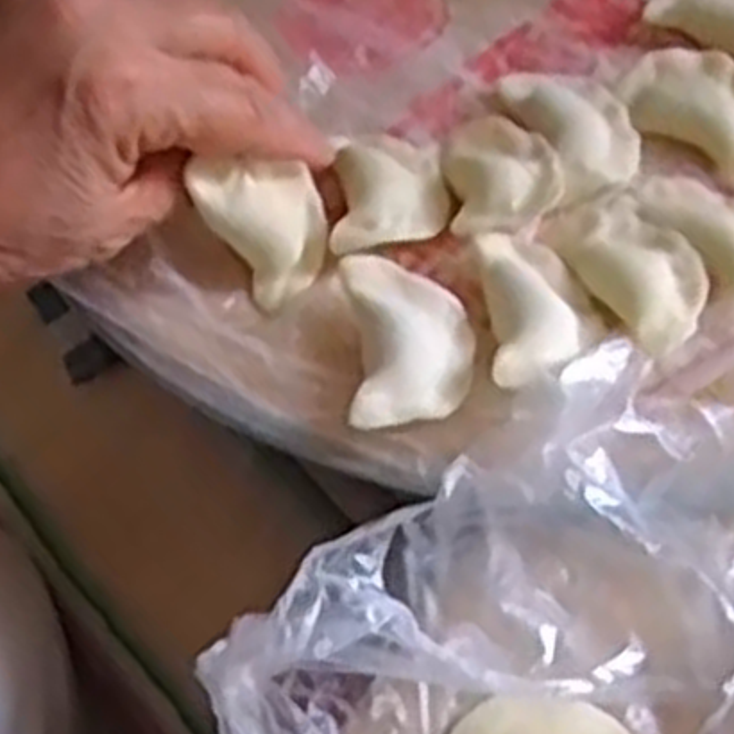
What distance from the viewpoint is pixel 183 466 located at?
47.7 cm

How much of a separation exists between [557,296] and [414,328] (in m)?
0.045

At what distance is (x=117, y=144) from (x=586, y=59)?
0.625 feet

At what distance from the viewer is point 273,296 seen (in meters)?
0.400

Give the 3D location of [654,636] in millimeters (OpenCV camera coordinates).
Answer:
(73, 69, 352)

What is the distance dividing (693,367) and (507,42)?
142 millimetres

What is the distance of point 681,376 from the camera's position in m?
0.392

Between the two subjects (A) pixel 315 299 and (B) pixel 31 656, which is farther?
(B) pixel 31 656

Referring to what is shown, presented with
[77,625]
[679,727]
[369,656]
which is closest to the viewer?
[369,656]

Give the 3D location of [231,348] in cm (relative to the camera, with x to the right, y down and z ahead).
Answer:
(-3.8, -0.5, 38.1)

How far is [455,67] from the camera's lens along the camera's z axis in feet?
1.518

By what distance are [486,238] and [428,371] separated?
5.1 centimetres

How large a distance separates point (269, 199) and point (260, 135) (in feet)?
0.085

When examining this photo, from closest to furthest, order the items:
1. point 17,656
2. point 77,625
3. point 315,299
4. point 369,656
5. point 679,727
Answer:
point 369,656, point 679,727, point 315,299, point 17,656, point 77,625

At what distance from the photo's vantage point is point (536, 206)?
41.0cm

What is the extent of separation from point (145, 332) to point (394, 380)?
2.96 inches

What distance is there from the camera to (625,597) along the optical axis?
0.353 metres

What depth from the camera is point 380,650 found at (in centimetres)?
30.4

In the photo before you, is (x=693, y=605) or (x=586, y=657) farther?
(x=693, y=605)

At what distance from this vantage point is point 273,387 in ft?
1.233

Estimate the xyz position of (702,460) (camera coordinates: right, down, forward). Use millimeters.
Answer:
(85, 24, 352)

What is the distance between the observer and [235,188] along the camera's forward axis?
384 millimetres

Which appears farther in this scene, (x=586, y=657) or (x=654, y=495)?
(x=654, y=495)
